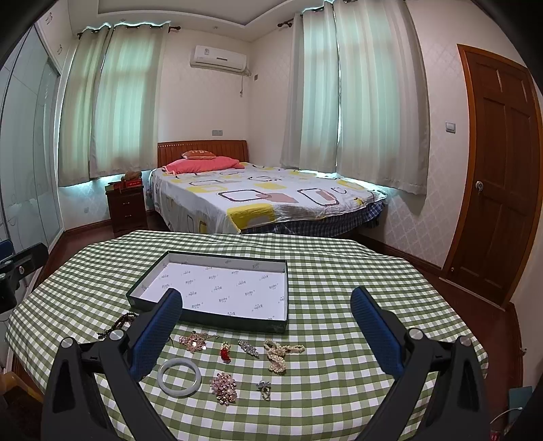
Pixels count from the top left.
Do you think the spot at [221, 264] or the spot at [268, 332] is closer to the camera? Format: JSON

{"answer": "spot at [268, 332]"}

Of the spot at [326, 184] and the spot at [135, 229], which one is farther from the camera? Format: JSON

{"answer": "spot at [135, 229]"}

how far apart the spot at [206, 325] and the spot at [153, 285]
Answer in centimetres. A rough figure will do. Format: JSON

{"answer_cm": 19}

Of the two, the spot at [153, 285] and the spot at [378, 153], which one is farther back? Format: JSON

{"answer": "spot at [378, 153]"}

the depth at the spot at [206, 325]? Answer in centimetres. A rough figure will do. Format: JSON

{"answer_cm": 35}

